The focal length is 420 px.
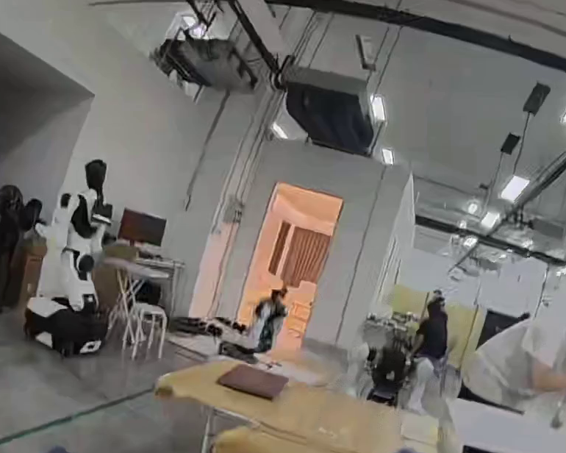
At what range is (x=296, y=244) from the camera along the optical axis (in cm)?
668.7

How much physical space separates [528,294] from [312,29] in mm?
6653

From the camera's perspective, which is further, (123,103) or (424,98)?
(424,98)

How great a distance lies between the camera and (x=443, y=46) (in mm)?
6275

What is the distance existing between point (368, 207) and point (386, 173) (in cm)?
58.9

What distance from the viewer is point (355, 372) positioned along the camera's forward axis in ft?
8.314

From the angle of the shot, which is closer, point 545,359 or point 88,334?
point 545,359

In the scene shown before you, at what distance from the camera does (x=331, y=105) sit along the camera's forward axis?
5315 millimetres

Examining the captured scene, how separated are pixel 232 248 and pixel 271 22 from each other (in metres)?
3.571

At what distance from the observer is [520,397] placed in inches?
66.48

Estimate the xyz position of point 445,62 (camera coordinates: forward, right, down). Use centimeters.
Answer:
(666.6, 262.7, -295.9)

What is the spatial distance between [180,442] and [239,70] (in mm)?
4707

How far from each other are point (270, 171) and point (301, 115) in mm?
1267

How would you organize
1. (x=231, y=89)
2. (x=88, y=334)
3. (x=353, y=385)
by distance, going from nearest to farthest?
(x=353, y=385), (x=88, y=334), (x=231, y=89)

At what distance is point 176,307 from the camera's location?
19.699ft

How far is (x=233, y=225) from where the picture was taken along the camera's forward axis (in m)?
6.620

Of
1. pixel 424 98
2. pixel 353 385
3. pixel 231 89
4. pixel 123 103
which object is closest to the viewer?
pixel 353 385

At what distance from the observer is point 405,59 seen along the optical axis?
708.6 cm

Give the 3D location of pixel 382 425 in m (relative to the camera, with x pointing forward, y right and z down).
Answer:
(1.401, 0.340, 0.736)

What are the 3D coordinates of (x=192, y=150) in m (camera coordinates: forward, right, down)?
(6.335, -1.398, -1.144)

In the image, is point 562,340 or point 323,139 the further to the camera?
point 323,139

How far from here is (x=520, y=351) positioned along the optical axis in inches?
69.41

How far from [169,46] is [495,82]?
5290mm
